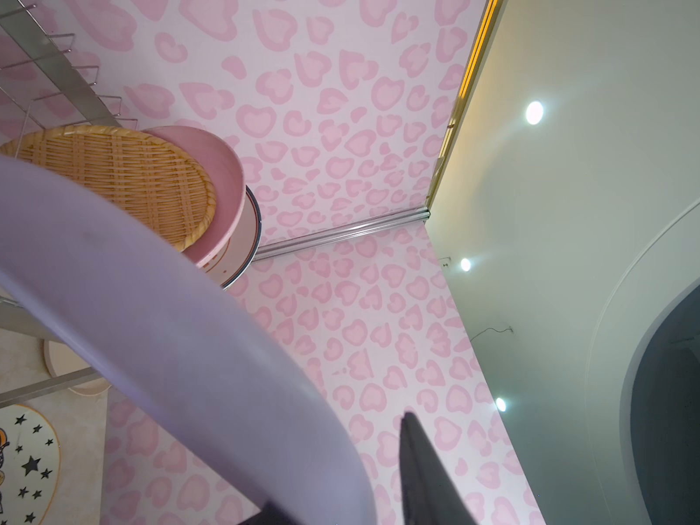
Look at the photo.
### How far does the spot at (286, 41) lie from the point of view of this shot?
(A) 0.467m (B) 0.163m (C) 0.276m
(A)

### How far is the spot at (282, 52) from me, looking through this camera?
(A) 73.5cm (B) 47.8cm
(B)

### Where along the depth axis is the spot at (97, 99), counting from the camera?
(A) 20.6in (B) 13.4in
(B)

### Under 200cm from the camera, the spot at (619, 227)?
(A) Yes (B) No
(A)

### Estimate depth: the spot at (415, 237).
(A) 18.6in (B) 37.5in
(B)

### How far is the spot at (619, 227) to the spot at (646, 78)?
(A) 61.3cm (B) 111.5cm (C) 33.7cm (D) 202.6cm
(A)

